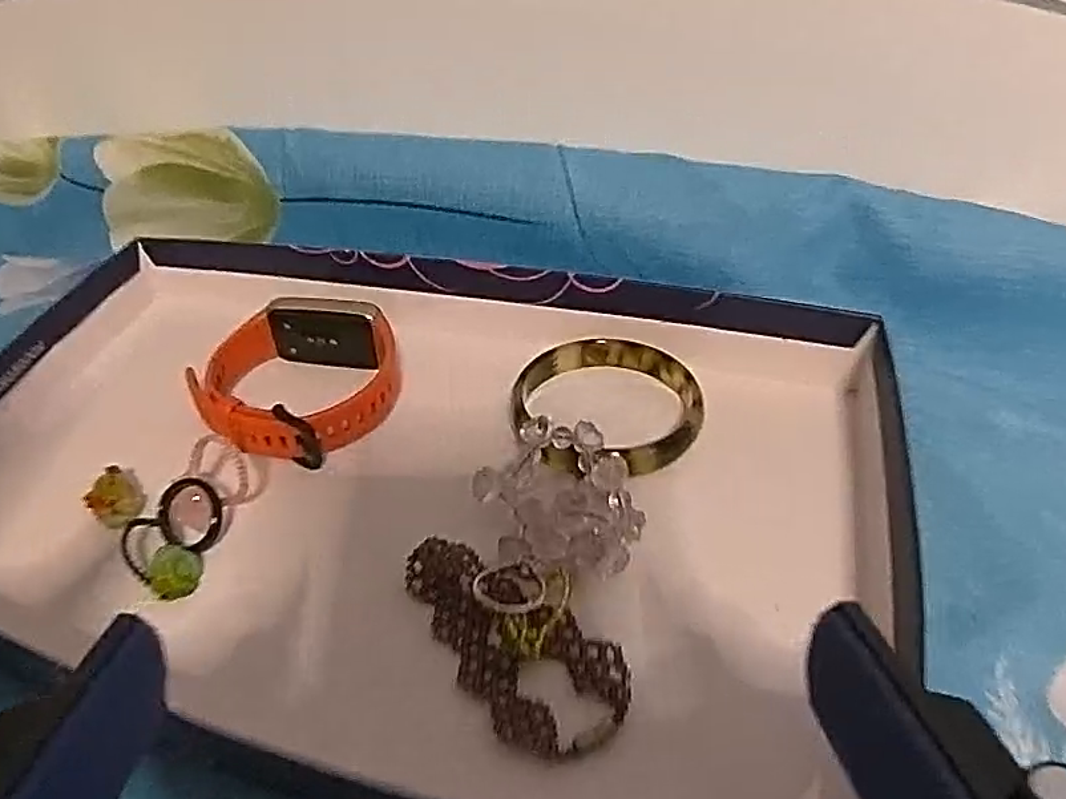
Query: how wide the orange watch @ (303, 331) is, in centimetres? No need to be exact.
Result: 7 cm
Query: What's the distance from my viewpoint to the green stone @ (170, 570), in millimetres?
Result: 208 mm
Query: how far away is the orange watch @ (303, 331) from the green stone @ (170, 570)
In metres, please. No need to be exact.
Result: 0.10 m
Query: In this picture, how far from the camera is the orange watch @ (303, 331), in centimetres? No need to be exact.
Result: 28 cm
